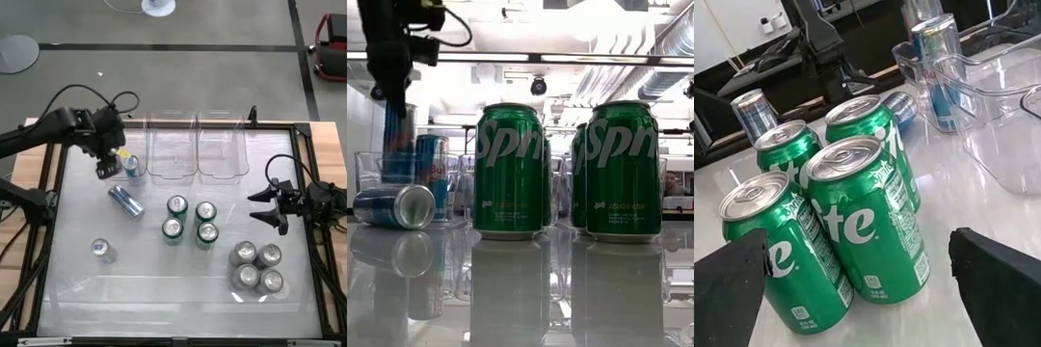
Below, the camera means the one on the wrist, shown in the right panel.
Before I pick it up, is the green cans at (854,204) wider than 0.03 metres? yes
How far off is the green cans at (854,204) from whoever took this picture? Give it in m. Around 0.210 metres.
